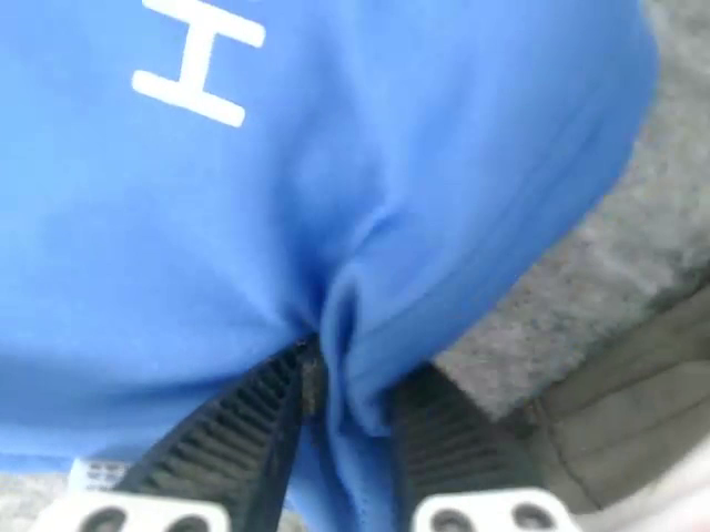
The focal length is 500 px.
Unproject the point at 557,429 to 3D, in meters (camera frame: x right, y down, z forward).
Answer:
(0.044, 0.038, 0.116)

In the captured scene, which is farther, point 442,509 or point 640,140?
point 640,140

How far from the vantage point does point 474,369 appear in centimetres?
11.7

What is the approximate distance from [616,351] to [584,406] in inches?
0.57

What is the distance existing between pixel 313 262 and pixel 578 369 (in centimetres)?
6.7

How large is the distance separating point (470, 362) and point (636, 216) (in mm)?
47

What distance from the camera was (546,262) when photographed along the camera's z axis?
108 millimetres

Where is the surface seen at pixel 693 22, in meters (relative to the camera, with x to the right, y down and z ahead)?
(0.061, -0.046, 0.093)

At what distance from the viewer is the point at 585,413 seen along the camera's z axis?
0.115 meters

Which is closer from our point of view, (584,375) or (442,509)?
(442,509)

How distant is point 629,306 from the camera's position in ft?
0.368

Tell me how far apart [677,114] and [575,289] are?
4.0cm

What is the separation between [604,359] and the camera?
0.116 metres

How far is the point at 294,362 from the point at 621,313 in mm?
74

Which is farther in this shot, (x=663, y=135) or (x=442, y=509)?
(x=663, y=135)

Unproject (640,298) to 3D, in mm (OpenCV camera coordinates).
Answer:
(61, 7, 112)

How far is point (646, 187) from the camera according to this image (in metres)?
0.103

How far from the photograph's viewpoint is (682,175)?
0.103 metres

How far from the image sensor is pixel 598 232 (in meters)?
0.106

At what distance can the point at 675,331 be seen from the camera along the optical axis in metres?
0.112

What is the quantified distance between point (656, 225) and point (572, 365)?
0.118ft
